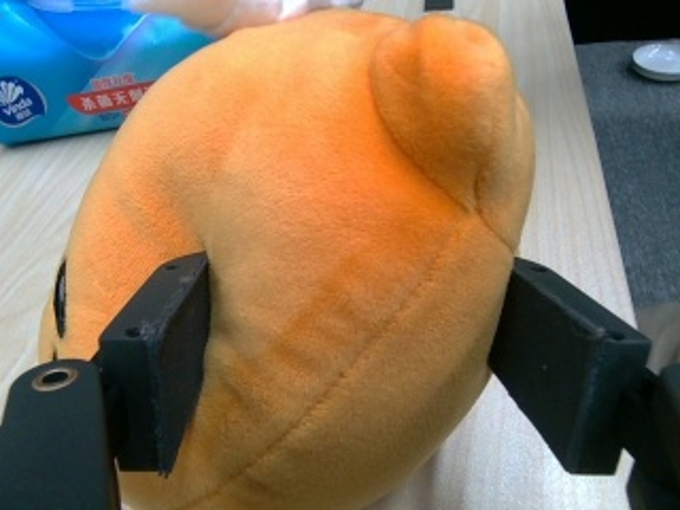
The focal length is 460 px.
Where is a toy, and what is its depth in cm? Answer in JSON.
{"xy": [315, 264], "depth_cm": 7.6}
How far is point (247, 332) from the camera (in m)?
0.08
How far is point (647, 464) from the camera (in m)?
0.06
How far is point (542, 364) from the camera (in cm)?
7.7
